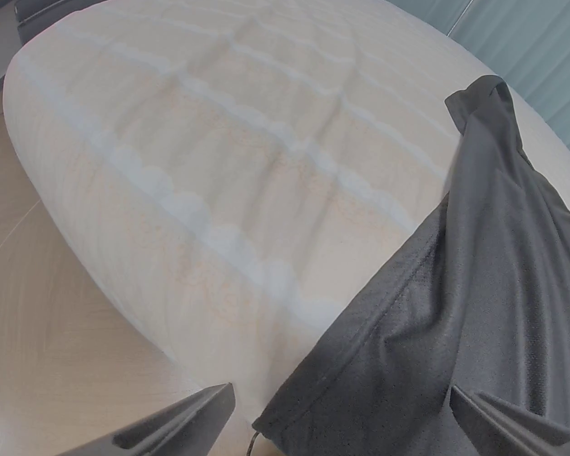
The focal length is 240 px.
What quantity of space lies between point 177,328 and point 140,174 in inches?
3.20

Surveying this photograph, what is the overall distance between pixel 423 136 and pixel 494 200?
0.282 feet

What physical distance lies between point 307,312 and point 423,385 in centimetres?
6.3

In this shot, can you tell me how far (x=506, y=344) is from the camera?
91mm

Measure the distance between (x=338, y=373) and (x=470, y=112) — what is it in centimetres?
30.3

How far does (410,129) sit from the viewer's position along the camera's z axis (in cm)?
18.3

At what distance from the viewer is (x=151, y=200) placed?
0.116 metres

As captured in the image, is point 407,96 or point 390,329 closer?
point 390,329

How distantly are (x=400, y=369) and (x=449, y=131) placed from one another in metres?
0.242

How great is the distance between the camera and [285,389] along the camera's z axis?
3.13 inches

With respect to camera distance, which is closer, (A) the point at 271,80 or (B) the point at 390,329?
(B) the point at 390,329

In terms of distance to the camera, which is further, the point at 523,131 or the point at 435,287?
the point at 523,131

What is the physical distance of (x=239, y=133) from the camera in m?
0.143

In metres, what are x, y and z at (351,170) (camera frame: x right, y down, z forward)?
(0.039, -0.036, 0.140)

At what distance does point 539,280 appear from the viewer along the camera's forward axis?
0.123 m

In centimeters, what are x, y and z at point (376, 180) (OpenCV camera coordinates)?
(5.5, -3.1, 14.0)

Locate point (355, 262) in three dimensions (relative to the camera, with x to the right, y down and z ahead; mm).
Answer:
(34, 16, 110)

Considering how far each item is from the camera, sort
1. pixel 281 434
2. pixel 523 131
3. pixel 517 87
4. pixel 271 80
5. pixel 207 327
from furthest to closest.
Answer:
pixel 517 87 → pixel 523 131 → pixel 271 80 → pixel 207 327 → pixel 281 434

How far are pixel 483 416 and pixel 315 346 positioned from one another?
0.070 metres

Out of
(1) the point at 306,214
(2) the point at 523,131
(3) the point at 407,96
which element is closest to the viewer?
(1) the point at 306,214

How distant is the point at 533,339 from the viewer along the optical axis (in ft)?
0.309

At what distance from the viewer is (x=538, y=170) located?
25.0 centimetres

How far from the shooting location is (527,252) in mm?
135
